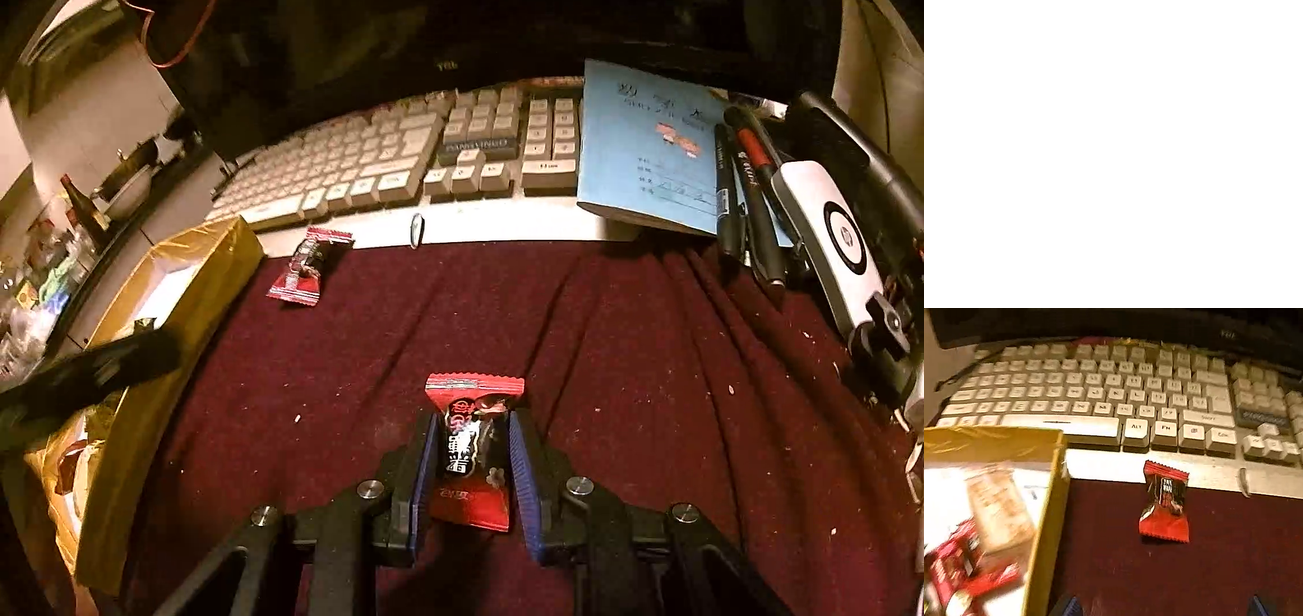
> Which is the far one, the keyboard at pixel x=1108, y=400 or the yellow box at pixel x=1041, y=542?
Options: the yellow box | the keyboard
the keyboard
> The yellow box at pixel x=1041, y=542 from the keyboard at pixel x=1108, y=400, distance?
Options: 0.275 m | 0.149 m
0.149 m
> The spot at pixel x=1251, y=430 or the spot at pixel x=1131, y=500: which one is farther away from the camera?
Options: the spot at pixel x=1131, y=500 | the spot at pixel x=1251, y=430
the spot at pixel x=1251, y=430
> Quick one: depth of the spot at pixel x=956, y=428?
Options: 0.218 m | 0.452 m | 0.937 m | 1.943 m
0.218 m
